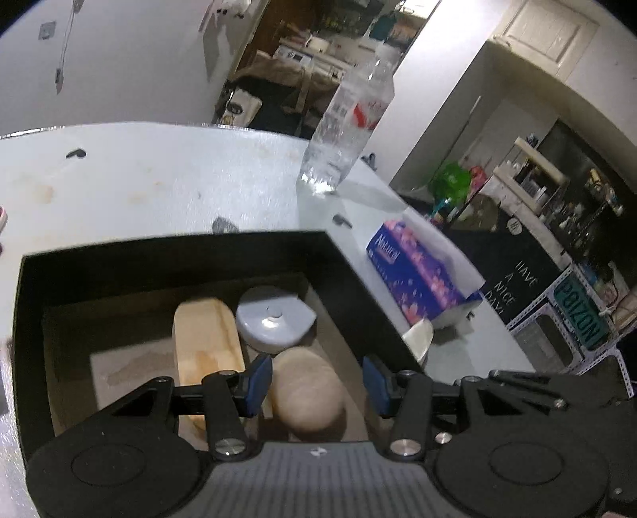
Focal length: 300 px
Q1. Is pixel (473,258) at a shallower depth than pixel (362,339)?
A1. No

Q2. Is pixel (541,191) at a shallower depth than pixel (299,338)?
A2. No

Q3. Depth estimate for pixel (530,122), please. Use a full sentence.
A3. Measured from the camera, pixel (530,122) is 1.23m away.

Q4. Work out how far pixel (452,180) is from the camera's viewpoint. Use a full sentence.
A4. The image puts pixel (452,180) at a depth of 1.59m.

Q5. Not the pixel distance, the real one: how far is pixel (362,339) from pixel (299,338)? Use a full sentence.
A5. Measured point to point, pixel (362,339) and pixel (299,338) are 0.04m apart.

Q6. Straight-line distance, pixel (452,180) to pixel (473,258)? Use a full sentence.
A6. Going straight from pixel (452,180) to pixel (473,258) covers 0.55m.

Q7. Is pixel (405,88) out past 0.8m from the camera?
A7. Yes

